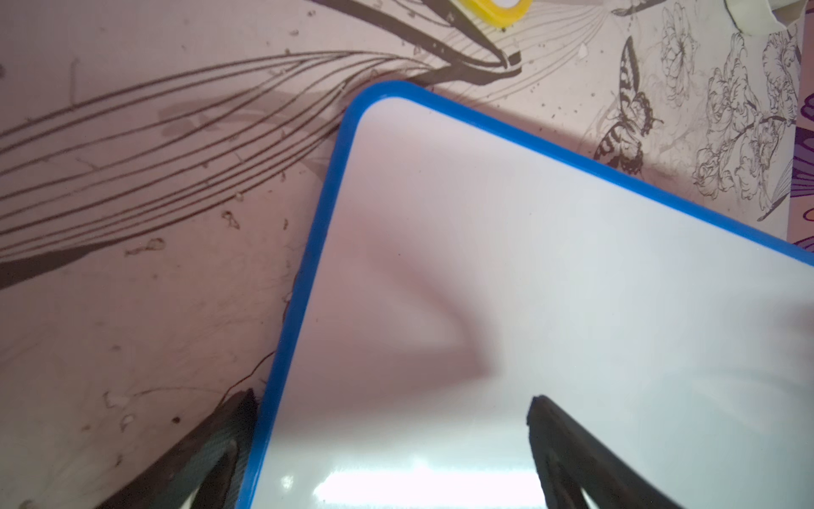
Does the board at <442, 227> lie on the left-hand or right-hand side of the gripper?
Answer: right
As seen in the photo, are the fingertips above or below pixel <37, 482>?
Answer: Above.
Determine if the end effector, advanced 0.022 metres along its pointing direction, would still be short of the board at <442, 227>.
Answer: Yep.
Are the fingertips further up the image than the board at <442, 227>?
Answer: Nope.
